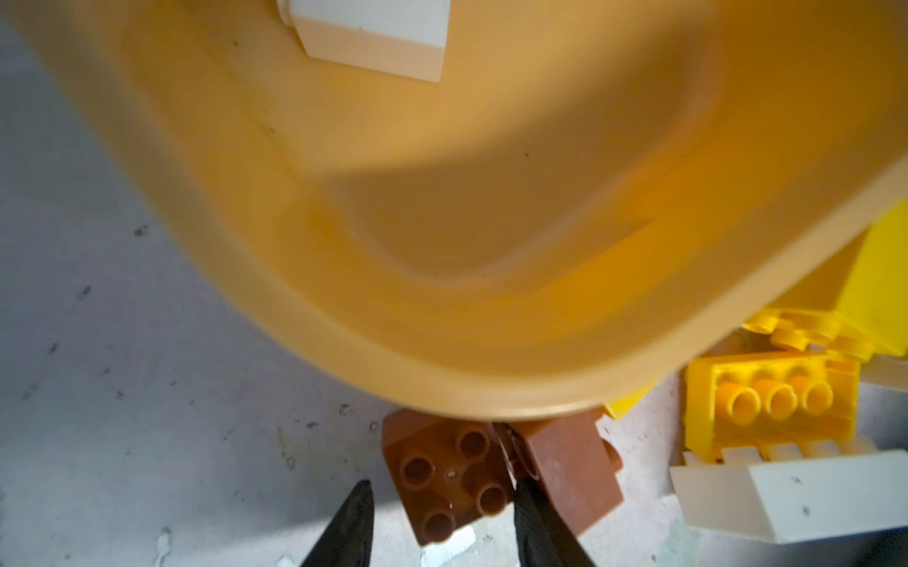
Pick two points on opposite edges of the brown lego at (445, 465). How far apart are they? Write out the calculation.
Actual size: about 3.0 cm
Edge pixels: (396, 486), (499, 444)
Size in pixels = sqrt((499 - 396)^2 + (486 - 444)^2) = 111 px
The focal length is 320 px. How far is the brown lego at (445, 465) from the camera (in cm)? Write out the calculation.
Depth = focal length * actual size / size in pixels = 320 * 3.0 / 111 = 8.6 cm
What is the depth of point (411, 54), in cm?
8.5
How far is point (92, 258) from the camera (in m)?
0.088
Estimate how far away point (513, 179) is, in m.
0.102
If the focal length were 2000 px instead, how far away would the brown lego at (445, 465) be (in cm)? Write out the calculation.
Depth = focal length * actual size / size in pixels = 2000 * 3.0 / 111 = 54.1 cm
